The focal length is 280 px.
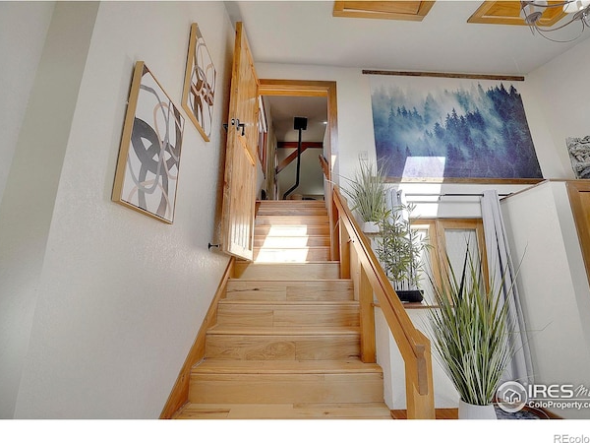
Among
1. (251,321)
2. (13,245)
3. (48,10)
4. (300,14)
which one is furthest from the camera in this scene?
(300,14)

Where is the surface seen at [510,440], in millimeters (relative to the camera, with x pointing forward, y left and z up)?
(677, -529, -535)

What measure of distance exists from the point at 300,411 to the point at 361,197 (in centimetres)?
176

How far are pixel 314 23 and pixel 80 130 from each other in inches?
99.2

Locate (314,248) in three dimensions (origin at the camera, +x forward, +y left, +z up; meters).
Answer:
(3.06, -0.21, -0.29)

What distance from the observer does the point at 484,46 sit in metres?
2.90

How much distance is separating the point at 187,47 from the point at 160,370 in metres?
1.75

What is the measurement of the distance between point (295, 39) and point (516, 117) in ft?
8.58

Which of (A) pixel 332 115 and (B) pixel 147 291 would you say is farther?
(A) pixel 332 115

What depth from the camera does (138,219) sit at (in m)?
1.18

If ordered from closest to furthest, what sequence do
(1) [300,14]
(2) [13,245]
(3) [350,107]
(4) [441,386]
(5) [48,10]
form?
1. (2) [13,245]
2. (5) [48,10]
3. (4) [441,386]
4. (1) [300,14]
5. (3) [350,107]

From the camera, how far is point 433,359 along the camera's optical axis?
1.72 meters

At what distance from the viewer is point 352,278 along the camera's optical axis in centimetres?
240

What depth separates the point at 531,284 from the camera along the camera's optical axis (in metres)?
2.23

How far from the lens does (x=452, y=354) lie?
0.91 m

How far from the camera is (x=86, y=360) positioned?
2.98 ft

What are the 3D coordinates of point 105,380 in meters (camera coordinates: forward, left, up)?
(0.99, 0.65, -0.55)

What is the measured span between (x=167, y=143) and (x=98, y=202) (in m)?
0.53

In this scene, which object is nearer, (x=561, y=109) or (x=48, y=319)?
(x=48, y=319)

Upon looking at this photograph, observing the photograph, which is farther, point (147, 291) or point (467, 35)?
point (467, 35)

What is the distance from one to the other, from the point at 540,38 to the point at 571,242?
2213 millimetres

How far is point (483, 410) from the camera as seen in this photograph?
0.83m

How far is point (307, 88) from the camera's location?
320 centimetres
